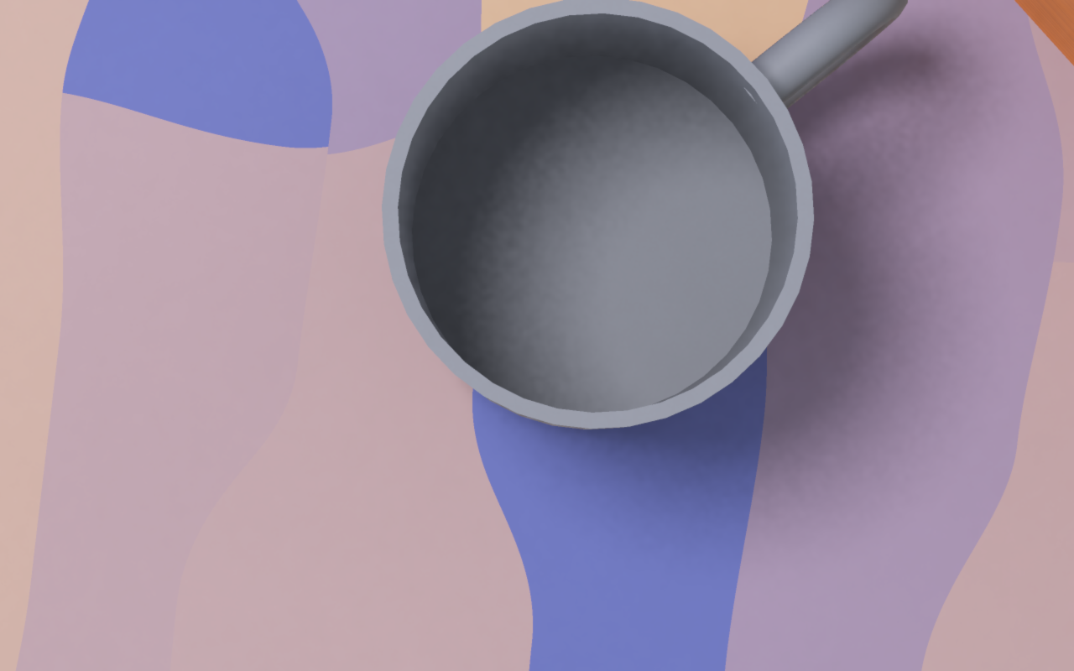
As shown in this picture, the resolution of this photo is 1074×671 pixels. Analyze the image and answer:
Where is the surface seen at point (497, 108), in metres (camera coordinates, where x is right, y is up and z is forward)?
(-0.008, 0.047, 0.729)

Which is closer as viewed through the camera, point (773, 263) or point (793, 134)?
point (793, 134)

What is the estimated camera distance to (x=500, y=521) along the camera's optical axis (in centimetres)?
73.0

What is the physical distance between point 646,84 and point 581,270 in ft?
0.134

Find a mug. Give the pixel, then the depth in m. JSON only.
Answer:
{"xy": [609, 205], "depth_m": 0.728}

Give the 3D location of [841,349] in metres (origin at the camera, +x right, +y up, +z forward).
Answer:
(0.063, -0.003, 0.731)

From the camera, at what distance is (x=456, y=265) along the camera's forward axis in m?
0.728

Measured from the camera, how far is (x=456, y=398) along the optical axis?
2.399 feet

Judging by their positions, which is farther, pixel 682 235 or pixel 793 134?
pixel 682 235

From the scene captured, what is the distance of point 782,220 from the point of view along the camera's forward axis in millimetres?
695

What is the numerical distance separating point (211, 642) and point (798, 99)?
165mm

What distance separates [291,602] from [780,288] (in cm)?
13.4

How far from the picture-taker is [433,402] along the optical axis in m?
0.731

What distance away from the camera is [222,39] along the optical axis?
0.733 metres

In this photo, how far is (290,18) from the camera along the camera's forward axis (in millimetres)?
733

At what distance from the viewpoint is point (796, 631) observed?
73.0 cm

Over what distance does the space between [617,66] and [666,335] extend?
57 mm
